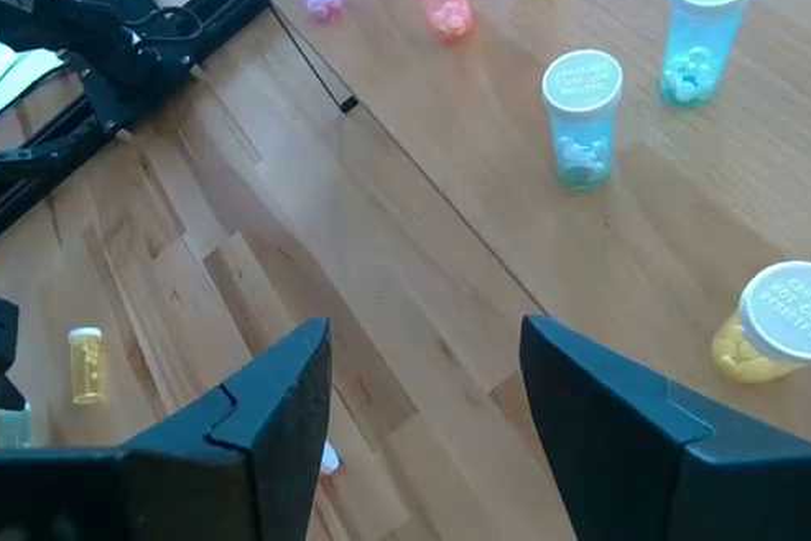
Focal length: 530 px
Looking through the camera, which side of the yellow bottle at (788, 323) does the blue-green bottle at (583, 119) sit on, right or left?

left

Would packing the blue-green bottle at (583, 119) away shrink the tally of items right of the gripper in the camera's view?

yes

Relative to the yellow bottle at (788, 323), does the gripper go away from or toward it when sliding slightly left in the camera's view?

away from

